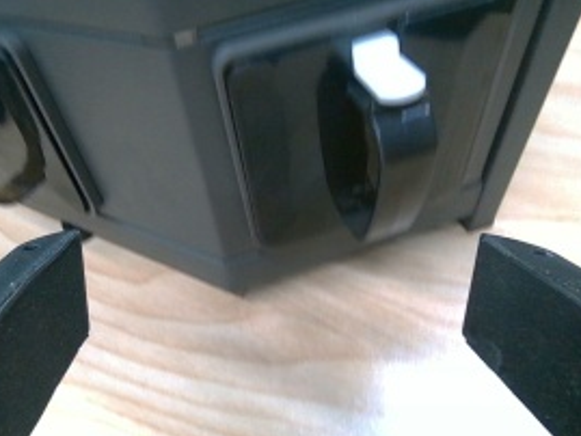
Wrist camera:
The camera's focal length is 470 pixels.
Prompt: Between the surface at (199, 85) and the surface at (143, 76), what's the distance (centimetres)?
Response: 1.6

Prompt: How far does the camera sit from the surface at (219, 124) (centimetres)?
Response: 12.6

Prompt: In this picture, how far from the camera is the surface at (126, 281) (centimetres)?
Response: 20.8

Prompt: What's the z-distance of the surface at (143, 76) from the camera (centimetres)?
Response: 12.0

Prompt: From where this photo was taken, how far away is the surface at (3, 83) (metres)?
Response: 0.142

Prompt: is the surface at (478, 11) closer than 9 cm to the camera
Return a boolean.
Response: false

